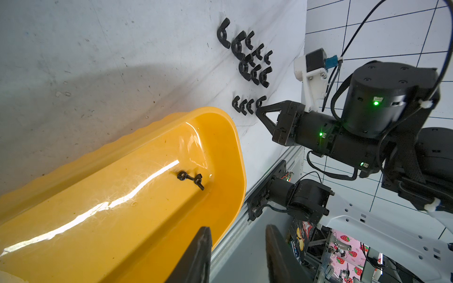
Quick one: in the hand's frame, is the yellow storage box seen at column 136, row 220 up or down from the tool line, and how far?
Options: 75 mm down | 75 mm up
75 mm down
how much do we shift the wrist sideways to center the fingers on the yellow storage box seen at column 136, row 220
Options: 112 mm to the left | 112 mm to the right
112 mm to the left
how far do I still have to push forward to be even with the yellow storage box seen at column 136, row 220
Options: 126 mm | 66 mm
66 mm
